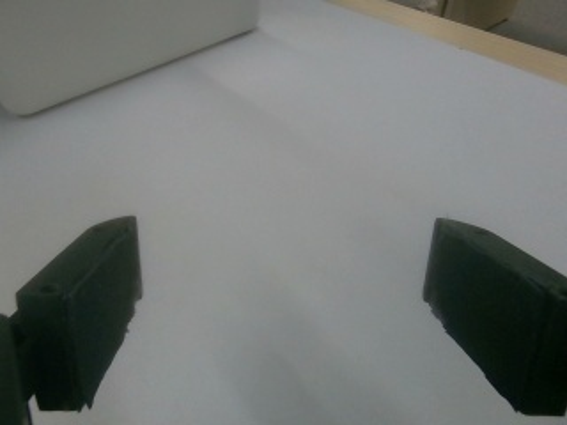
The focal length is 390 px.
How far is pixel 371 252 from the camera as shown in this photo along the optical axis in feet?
0.705

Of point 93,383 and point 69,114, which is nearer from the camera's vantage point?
point 93,383

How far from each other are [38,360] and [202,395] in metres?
0.116

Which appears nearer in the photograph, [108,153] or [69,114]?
[108,153]

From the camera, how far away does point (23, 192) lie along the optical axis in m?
0.246

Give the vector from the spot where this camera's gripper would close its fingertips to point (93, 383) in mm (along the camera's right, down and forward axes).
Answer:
(-33, 25, -45)

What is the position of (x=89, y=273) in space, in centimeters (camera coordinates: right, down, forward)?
(-3.6, 1.1, 6.8)

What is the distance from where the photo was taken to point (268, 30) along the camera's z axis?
0.405 m

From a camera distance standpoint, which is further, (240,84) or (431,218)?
(240,84)

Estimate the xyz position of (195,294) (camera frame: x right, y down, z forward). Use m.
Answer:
(-0.046, 0.043, 0.196)

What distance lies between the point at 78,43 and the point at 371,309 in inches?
11.54

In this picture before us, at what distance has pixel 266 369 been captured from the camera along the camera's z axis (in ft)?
0.564

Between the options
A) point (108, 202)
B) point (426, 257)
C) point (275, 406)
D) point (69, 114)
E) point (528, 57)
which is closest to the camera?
point (275, 406)

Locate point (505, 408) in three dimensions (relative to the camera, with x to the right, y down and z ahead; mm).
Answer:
(89, 79, 163)

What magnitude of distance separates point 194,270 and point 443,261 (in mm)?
142

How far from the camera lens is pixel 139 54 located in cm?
33.1

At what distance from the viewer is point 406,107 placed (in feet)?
1.006

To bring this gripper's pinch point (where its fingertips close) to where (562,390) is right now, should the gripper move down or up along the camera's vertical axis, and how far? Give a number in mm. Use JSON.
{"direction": "down", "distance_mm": 25}

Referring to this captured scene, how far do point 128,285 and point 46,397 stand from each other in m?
0.027

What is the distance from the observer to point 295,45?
1.251ft

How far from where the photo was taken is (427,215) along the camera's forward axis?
0.762ft

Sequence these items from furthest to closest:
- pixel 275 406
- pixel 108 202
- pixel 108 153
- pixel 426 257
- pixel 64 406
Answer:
pixel 108 153, pixel 108 202, pixel 426 257, pixel 275 406, pixel 64 406

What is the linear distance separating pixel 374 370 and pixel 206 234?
0.373 ft

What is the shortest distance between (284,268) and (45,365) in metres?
0.152

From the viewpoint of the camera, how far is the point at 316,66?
1.154 feet

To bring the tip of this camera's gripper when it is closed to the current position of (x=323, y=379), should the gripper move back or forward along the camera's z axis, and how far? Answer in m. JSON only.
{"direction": "forward", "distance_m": 0.057}

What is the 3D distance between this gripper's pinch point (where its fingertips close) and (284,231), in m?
0.112
